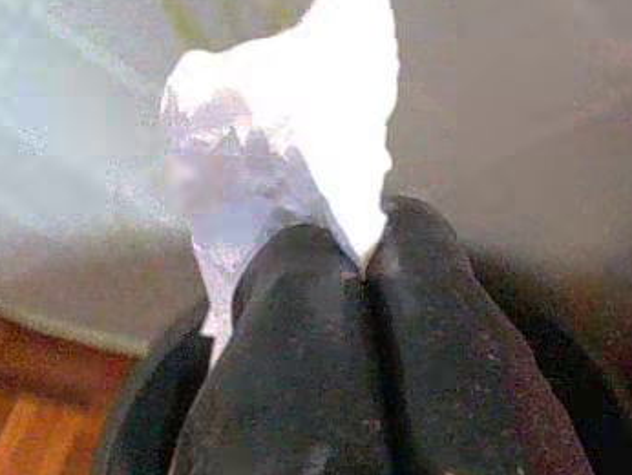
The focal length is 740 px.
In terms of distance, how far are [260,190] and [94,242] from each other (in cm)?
49.0

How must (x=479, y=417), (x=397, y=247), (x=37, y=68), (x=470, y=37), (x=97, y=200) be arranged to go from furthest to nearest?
(x=97, y=200), (x=37, y=68), (x=470, y=37), (x=397, y=247), (x=479, y=417)

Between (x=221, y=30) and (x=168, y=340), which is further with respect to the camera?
(x=168, y=340)

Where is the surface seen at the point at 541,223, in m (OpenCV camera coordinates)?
(0.126, -0.007, 0.408)

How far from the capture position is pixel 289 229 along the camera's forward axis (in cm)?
9.4

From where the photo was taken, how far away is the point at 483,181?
1.277 ft

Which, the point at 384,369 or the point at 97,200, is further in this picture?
the point at 97,200

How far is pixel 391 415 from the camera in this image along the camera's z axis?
61 millimetres

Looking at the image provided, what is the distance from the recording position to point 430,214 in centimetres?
8.8

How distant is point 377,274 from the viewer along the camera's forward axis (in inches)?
3.06

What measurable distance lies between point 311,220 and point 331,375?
0.035 metres

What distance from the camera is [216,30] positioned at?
0.343m

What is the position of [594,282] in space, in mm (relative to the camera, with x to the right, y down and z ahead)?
(169, 27, 442)

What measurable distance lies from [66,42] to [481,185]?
226 millimetres

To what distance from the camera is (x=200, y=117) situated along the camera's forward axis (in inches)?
4.00

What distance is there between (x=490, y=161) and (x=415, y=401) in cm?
32.8

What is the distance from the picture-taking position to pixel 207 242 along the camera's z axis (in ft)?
0.381

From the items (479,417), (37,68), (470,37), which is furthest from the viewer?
(37,68)

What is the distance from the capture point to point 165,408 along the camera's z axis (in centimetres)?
43.8

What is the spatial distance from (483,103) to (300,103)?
0.270m

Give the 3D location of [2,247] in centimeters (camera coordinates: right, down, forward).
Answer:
(-25.9, 0.9, 62.0)

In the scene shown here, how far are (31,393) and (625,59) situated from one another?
64.2 cm

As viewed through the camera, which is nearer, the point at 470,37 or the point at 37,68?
the point at 470,37
